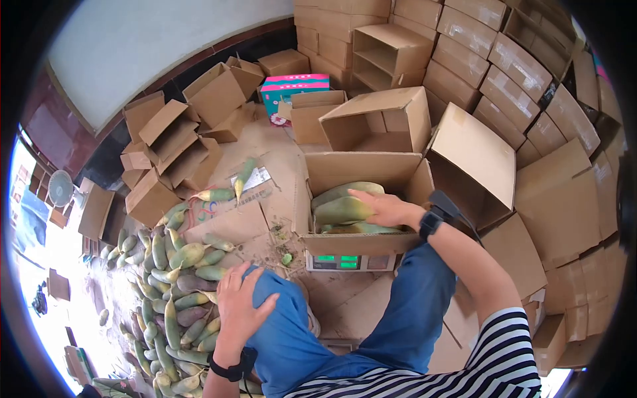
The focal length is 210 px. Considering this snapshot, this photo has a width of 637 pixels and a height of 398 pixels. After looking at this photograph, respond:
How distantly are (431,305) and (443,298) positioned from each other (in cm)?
2.7

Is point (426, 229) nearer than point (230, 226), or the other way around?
point (426, 229)

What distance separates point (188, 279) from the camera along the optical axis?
25.44 inches

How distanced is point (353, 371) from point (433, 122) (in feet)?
2.934

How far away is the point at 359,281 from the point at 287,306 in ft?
1.466

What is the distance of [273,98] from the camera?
0.903m

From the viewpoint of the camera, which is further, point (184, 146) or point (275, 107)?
point (275, 107)

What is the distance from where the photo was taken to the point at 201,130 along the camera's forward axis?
971mm

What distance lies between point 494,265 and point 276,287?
1.265 ft

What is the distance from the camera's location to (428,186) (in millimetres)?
494

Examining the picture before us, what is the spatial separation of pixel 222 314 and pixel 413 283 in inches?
13.58

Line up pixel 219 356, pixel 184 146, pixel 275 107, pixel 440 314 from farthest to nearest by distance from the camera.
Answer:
pixel 275 107 → pixel 184 146 → pixel 440 314 → pixel 219 356

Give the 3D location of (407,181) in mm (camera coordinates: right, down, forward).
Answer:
(263, -62, 586)

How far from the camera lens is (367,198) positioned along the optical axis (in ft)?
1.456

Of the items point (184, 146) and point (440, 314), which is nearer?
point (440, 314)

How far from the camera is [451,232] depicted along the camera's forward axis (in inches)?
11.41

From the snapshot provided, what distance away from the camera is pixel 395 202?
1.303ft

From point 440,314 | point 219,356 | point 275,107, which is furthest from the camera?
point 275,107

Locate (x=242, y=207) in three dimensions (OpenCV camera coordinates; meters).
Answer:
(-0.350, 0.026, 0.862)

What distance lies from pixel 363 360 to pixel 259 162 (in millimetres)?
946

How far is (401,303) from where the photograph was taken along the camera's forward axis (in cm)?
34.6

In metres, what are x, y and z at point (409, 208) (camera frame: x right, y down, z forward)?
(0.172, 0.013, 0.372)

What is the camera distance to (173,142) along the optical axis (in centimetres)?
74.3
